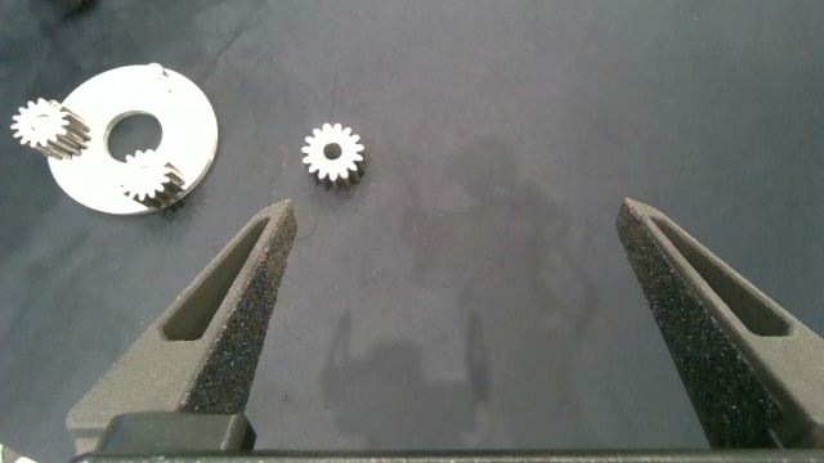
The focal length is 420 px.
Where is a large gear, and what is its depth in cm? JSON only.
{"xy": [332, 160], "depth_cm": 36.6}
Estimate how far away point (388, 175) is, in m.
0.37
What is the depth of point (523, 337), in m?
0.35
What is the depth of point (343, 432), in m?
0.32
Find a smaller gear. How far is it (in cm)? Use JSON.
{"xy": [49, 129], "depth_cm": 33.0}
